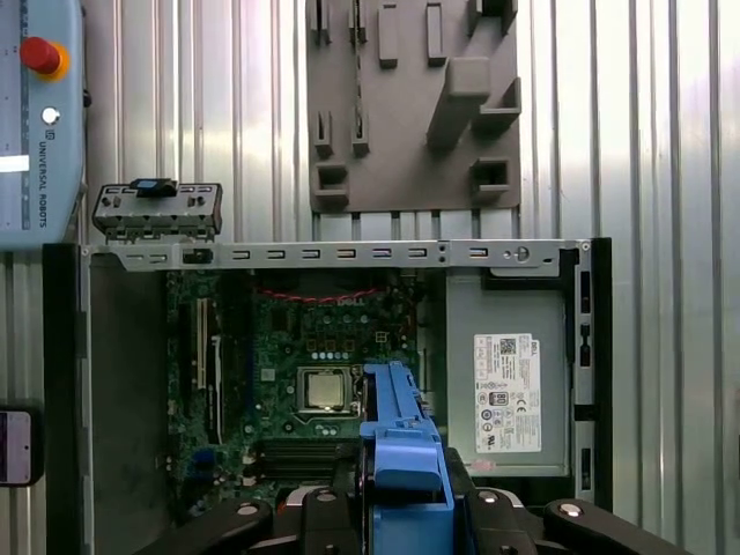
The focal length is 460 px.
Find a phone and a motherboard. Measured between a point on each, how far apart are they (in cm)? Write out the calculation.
Phone: pixel (21, 444), depth ≈ 45.1 cm
Motherboard: pixel (268, 347), depth ≈ 44.2 cm
Difference in the image plane ≈ 26.9 cm
Depth difference = 45.1 - 44.2 = 0.9 cm
Total distance = √(difference in the image plane² + depth difference²) = √(26.9² + 0.9²) = 26.9 cm
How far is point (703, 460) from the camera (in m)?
0.451
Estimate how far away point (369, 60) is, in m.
0.445
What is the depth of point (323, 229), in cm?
45.6
